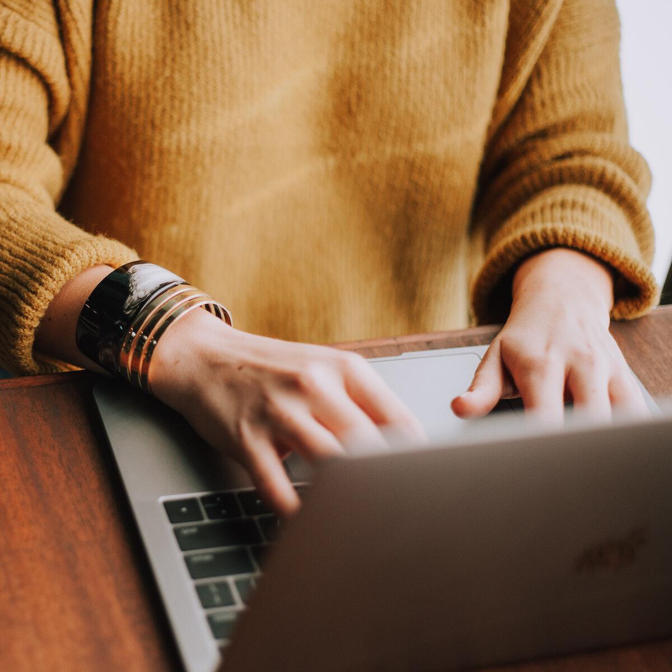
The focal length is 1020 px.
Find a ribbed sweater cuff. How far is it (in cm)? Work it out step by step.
Position in the image: (573, 232)
Edges: (486, 256), (648, 245)
Size in the image = √((648 - 486)² + (256 - 245)²) = 162 px
Physical size ≈ 11.6 cm
Depth = focal length · physical size / size in the image = 1020 · 11.6 / 162 = 73.0 cm
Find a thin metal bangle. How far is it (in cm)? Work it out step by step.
Position in the image: (152, 329)
Edges: (127, 371), (189, 292)
Size in the image = √((189 - 127)² + (371 - 292)²) = 100 px
Physical size ≈ 5.5 cm
Depth = focal length · physical size / size in the image = 1020 · 5.5 / 100 = 56.1 cm
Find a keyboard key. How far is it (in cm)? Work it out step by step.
Position in the image: (218, 534)
Edges: (177, 537), (258, 531)
Size in the image = √((258 - 177)² + (537 - 531)²) = 81 px
Physical size ≈ 3.8 cm
Depth = focal length · physical size / size in the image = 1020 · 3.8 / 81 = 47.9 cm
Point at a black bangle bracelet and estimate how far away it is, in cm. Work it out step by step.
Position in the image: (117, 309)
Edges: (84, 354), (152, 264)
Size in the image = √((152 - 84)² + (354 - 264)²) = 113 px
Physical size ≈ 6.4 cm
Depth = focal length · physical size / size in the image = 1020 · 6.4 / 113 = 57.8 cm
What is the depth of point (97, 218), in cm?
81.6
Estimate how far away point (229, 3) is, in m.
0.735
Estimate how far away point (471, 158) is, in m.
0.858
